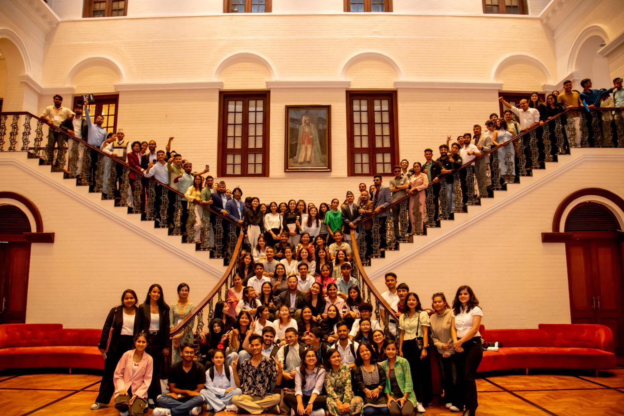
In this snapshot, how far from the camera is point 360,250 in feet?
27.8

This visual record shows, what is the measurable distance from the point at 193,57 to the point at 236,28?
1.32m

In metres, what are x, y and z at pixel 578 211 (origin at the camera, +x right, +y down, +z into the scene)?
(5.06, 0.06, 9.05)

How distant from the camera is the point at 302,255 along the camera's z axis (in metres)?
7.85

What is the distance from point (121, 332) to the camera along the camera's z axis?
588cm

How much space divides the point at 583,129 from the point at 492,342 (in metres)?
4.44

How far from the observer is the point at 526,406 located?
18.5 ft

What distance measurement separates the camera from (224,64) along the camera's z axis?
472 inches

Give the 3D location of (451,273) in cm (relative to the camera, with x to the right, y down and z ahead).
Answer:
(251, 119, 857)

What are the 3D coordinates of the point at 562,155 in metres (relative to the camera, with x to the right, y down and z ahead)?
(4.75, -1.00, 9.02)

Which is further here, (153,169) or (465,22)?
(465,22)

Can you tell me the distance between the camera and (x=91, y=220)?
29.5 ft

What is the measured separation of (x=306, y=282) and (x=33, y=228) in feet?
18.6

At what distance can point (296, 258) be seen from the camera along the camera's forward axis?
802 centimetres

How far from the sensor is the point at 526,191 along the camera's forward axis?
350 inches

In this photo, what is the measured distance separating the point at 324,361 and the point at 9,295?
6766 mm

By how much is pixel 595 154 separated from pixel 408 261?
4.17 meters

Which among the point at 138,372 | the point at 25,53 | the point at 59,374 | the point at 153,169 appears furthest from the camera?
the point at 25,53

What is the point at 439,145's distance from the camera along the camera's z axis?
11.7m

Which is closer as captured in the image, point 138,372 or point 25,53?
point 138,372

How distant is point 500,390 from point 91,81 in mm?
11569

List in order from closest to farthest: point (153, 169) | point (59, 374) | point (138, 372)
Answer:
point (138, 372), point (59, 374), point (153, 169)

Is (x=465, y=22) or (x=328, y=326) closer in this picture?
(x=328, y=326)
